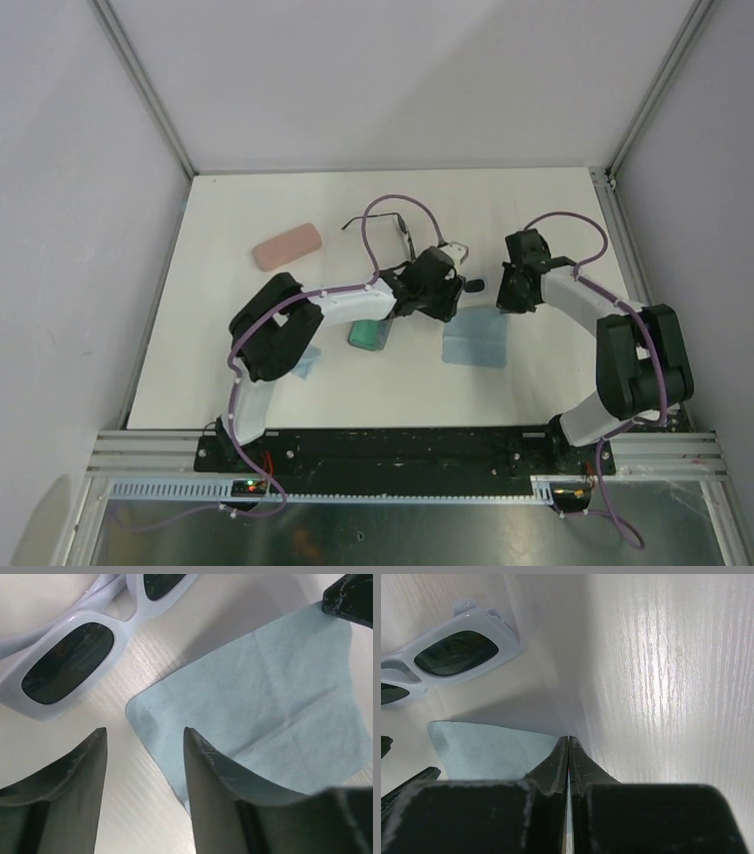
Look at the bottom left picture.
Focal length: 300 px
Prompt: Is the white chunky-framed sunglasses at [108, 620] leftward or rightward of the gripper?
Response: I'd say left.

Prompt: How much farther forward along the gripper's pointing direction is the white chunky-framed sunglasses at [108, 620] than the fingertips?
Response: Around 3.6 cm forward.

